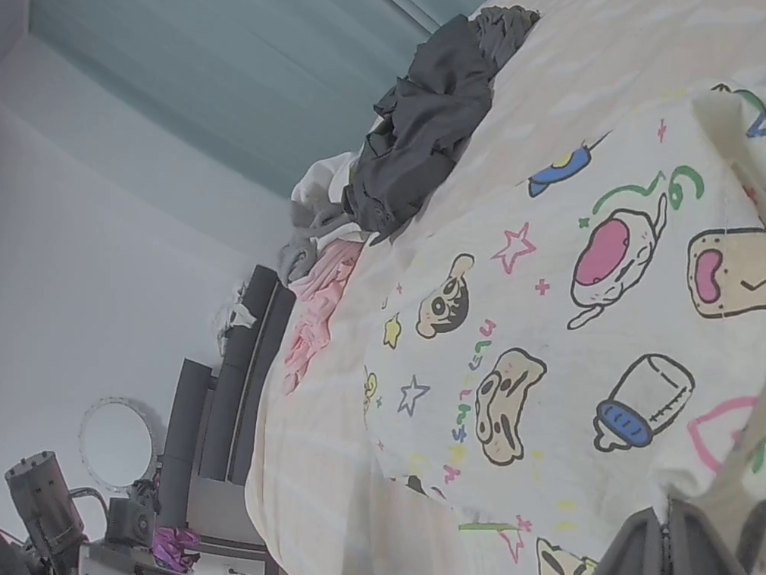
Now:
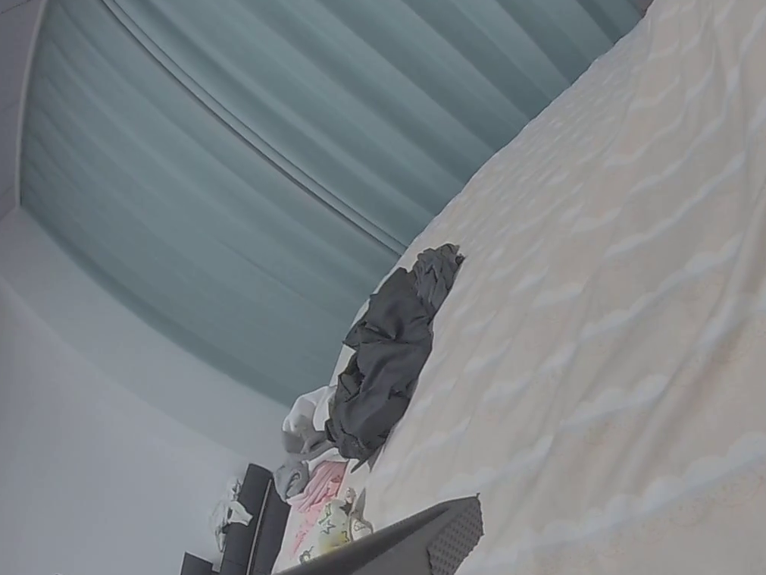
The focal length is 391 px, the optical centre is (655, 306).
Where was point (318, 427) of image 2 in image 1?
[334, 198]
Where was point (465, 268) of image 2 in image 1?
[544, 24]
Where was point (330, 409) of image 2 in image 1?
[352, 174]
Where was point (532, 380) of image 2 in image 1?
[683, 107]
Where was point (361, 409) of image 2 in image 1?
[392, 168]
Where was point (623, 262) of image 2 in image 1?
out of view
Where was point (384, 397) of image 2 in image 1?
[424, 153]
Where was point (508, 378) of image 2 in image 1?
[636, 108]
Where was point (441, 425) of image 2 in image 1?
[508, 177]
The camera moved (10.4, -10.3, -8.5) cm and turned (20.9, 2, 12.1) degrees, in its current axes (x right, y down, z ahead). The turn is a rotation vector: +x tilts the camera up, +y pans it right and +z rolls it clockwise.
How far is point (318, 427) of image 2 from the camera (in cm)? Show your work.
Same point in image 1: (334, 198)
Lens distortion: too large to triangulate
Depth by eye: about 56.8 cm
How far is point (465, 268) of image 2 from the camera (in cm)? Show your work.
Same point in image 1: (544, 24)
Lens distortion: too large to triangulate
Depth by eye: about 69.1 cm
